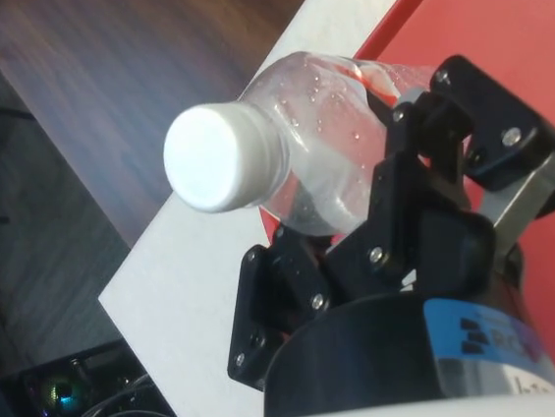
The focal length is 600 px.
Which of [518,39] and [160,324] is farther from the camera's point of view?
[160,324]

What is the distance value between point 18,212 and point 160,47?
1.639 meters

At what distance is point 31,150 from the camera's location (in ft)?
6.458

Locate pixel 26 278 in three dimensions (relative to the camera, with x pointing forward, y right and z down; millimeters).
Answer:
(2039, -847, 237)

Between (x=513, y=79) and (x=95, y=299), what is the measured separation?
165.1cm

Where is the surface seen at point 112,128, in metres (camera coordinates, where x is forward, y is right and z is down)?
(0.639, -0.175, -0.085)

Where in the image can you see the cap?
[220, 157]

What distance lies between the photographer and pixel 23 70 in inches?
28.31

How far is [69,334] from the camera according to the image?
6.318 ft

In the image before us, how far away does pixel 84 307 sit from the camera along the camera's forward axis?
73.79 inches

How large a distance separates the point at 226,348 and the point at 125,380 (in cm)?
106.3

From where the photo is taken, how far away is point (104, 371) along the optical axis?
1493 mm

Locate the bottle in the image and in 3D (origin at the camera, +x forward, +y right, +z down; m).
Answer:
(317, 151), at (0.202, 0.014, -0.019)

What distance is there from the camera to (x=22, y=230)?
2.034 metres

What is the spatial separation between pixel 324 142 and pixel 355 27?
284 millimetres

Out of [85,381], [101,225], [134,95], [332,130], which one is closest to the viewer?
[332,130]

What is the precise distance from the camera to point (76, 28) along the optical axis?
0.662m

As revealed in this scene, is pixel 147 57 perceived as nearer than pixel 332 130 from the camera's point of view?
No

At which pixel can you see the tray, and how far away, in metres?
[528,39], 0.391 metres

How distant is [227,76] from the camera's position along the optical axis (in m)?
0.549
